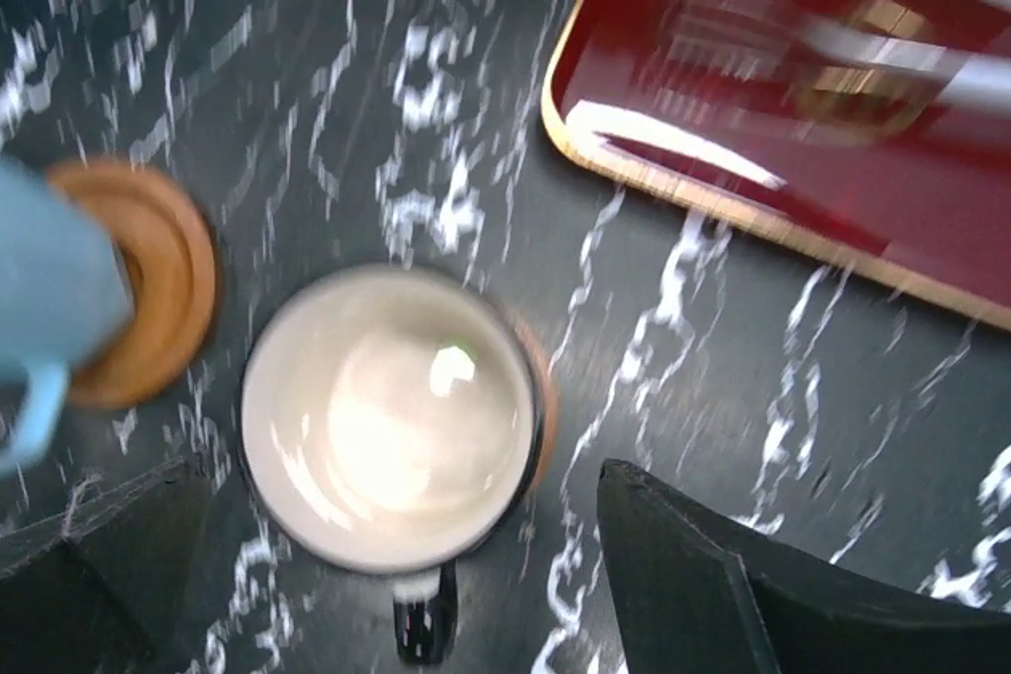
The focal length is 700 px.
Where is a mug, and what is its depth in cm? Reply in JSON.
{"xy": [392, 389], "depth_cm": 22.3}
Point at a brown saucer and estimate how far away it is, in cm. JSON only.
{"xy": [129, 196], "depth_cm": 30.8}
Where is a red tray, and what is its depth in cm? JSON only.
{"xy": [941, 199], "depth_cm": 27.9}
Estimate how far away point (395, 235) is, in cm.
30.4
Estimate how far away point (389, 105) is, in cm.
30.7
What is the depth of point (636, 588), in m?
0.12
